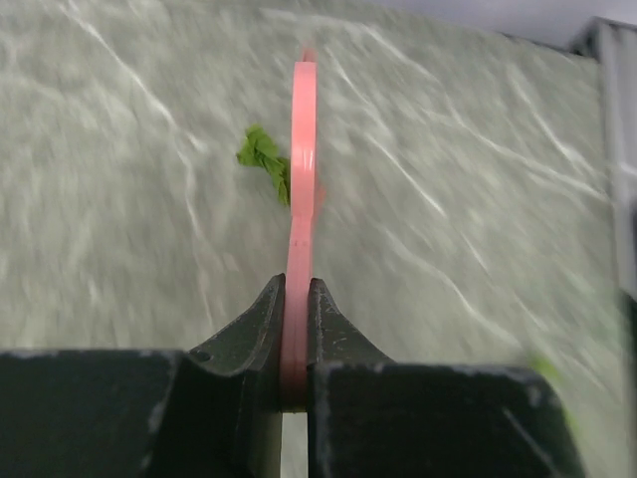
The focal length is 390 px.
- Quick one: depth of the scraper at pixel (x=301, y=179)? Use a full sentence.
- In camera coordinates, the scraper at pixel (x=301, y=179) has a depth of 0.157m.
- Length of the straight line joining the spot at (x=470, y=31) and the scraper at pixel (x=301, y=179)? Use a full sentence.
- Measured in 3D, the distance from the spot at (x=470, y=31) to the scraper at pixel (x=301, y=179) is 0.296m.
- How far is the spot at (x=325, y=298) from where the picture was taken? Use a full sentence.
- In camera coordinates, the spot at (x=325, y=298) has a depth of 0.118m.
- Find the distance between the spot at (x=470, y=31) and the camera. Use a full sentence.
- Relative to the camera, the spot at (x=470, y=31) sits at a depth of 0.352m.
- camera to the spot at (x=367, y=328) distance pls
Use a full sentence.
- The spot at (x=367, y=328) appears at a camera distance of 0.252m.
- I'd like the distance from the camera to the spot at (x=518, y=164). Use a full sentence.
- The picture puts the spot at (x=518, y=164) at a depth of 0.309m.
- The spot at (x=136, y=389) is how far from the camera? Use a full sentence.
- In camera coordinates, the spot at (x=136, y=389) has a depth of 0.034m.
- Along the viewing direction, how far away is the spot at (x=607, y=288)? Use a full sentence.
- As far as I can tell, the spot at (x=607, y=288) is 0.282m from the camera.
